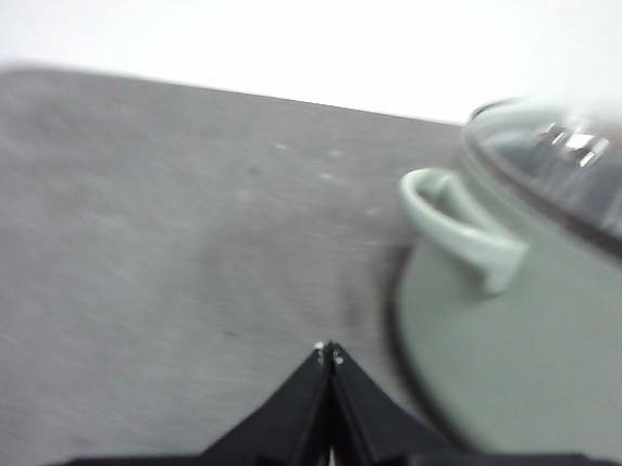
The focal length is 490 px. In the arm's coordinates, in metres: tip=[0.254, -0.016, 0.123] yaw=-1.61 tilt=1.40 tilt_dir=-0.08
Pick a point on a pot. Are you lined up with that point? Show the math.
Pot: at (517, 338)
Going straight down, the gripper lands: below the image
Gap right in the image ≈ 0.089 m
Gap up in the image ≈ 0.066 m
Image right, in the arm's axes = (cos(yaw), sin(yaw)) = (cos(-1.61), sin(-1.61)) = (-0.039, -0.999)
Image up, in the arm's axes = (-sin(yaw), cos(yaw)) = (0.999, -0.039)
Move = gap right × image right + gap up × image up = 0.089 × (-0.039, -0.999) + 0.066 × (0.999, -0.039) = (0.062, -0.091) m
Target = tip + move = (0.254, -0.016) + (0.062, -0.091) = (0.316, -0.107) m
Length of the move = √(0.062² + (-0.091)²) = 0.110 m
Lined up (within 0.02 m)? 0.110 ≥ 0.02, so no
